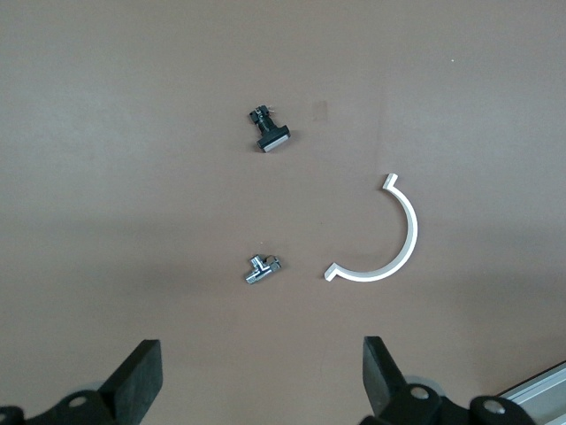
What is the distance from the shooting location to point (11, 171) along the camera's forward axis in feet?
1.76

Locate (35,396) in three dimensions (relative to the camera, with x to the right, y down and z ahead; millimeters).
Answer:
(-428, 308, 584)

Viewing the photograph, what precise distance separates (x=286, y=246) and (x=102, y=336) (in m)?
0.35

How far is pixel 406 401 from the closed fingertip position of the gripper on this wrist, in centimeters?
7.9

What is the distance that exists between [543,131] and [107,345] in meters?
0.79

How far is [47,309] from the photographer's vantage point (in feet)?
1.85

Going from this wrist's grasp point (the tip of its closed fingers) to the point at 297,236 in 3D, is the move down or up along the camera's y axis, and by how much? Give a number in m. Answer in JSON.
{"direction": "up", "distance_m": 0.030}

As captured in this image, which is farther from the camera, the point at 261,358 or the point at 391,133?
the point at 261,358

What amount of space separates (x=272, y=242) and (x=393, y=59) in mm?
335

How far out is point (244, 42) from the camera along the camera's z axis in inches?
20.15

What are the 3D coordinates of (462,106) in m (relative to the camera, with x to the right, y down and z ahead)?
(0.273, -0.169, 0.524)

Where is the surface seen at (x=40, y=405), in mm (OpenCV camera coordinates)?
(-422, 326, 586)

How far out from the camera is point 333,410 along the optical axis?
58.9cm

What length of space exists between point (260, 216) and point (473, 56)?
407 millimetres

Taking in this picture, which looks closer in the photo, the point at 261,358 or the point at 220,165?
the point at 220,165

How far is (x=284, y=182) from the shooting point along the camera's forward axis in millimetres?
539

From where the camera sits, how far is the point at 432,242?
1.810ft

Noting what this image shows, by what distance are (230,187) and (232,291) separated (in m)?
0.17

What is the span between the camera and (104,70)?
1.694ft

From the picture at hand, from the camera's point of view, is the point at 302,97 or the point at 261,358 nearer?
the point at 302,97

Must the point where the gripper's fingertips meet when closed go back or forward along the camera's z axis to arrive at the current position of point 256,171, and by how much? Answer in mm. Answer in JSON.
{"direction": "forward", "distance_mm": 372}

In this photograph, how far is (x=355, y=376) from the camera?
581 millimetres

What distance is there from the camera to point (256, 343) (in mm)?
573

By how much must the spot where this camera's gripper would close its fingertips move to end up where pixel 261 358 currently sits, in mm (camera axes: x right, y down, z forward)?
(-31, 177, 412)

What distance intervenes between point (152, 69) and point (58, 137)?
0.18m
